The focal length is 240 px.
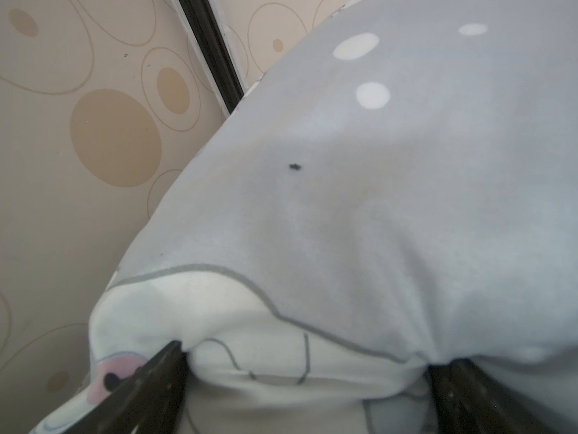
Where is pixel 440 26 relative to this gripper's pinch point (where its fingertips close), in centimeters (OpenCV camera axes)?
(6.0, -12.9, 0.7)

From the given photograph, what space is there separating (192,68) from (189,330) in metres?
0.416

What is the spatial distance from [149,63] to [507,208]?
399 millimetres

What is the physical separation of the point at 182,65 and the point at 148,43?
2.11 inches

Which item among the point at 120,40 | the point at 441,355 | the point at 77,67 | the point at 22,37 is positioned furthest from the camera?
the point at 120,40

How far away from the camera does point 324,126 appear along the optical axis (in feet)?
0.295

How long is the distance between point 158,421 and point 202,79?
1.439 ft

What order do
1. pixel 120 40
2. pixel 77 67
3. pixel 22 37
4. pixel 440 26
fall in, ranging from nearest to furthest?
1. pixel 440 26
2. pixel 22 37
3. pixel 77 67
4. pixel 120 40

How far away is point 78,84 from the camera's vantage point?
0.261 meters

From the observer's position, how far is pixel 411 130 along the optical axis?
78mm

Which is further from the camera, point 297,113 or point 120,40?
point 120,40

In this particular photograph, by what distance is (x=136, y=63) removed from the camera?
0.311 m

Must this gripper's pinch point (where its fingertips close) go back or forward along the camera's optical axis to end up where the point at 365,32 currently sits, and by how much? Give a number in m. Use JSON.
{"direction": "forward", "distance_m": 0.027}

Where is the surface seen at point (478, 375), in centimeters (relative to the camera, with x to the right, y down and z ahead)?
(5.2, 4.1, 6.2)

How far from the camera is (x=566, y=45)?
75 millimetres

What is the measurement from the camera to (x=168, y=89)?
1.153ft

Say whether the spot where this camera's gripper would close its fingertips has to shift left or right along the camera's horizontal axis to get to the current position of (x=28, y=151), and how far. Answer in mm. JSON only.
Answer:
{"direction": "left", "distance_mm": 235}

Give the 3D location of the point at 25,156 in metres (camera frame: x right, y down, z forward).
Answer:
(-0.228, -0.050, 0.230)

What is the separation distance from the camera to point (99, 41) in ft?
0.903

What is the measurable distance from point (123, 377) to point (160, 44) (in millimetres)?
388

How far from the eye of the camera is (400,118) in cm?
8.1

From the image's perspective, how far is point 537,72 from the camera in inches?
2.88

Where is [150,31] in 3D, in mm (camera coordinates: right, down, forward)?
(-176, -223, 325)

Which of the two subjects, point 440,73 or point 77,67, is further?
point 77,67

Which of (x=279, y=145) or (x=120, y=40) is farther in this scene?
(x=120, y=40)

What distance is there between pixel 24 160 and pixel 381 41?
0.299 metres

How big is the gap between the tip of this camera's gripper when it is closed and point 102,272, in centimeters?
29.0
